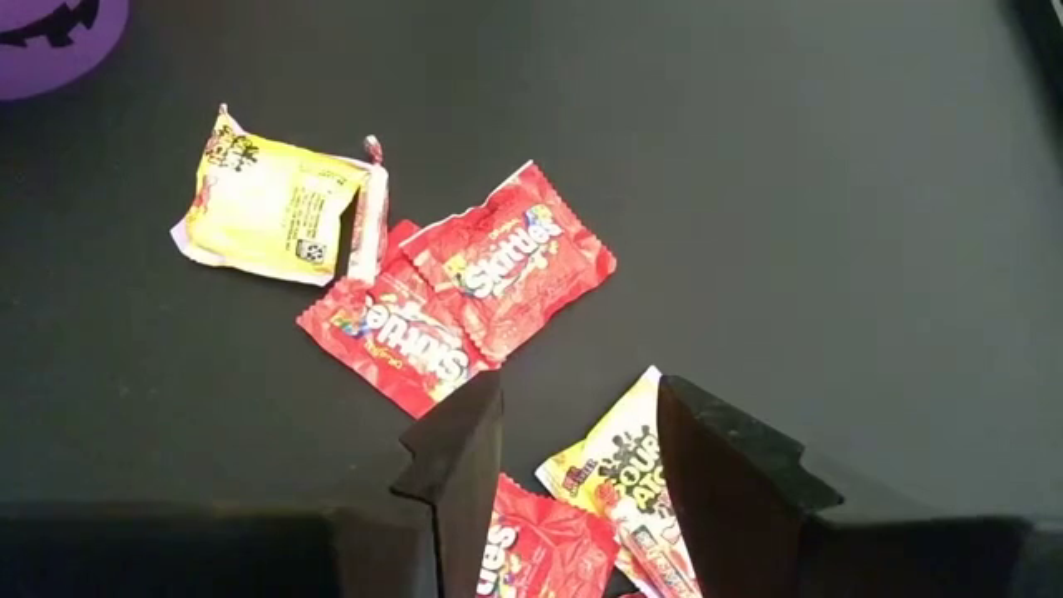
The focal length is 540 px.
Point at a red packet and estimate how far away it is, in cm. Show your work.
Location: (510, 251)
Endpoints: (471, 208), (554, 312)
Span in the image = sqrt((554 - 471)**2 + (312 - 208)**2) = 133 px
Real span ~ 6.6 cm
Depth = focal length * real span / span in the image = 540 * 6.6 / 133 = 26.8 cm
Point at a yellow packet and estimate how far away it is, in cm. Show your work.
Location: (256, 226)
Endpoints: (196, 177), (339, 234)
Span in the image = sqrt((339 - 196)**2 + (234 - 177)**2) = 154 px
Real span ~ 7.0 cm
Depth = focal length * real span / span in the image = 540 * 7.0 / 154 = 24.5 cm
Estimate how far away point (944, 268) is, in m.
0.30
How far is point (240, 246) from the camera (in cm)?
23.9
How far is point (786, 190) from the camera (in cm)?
30.3
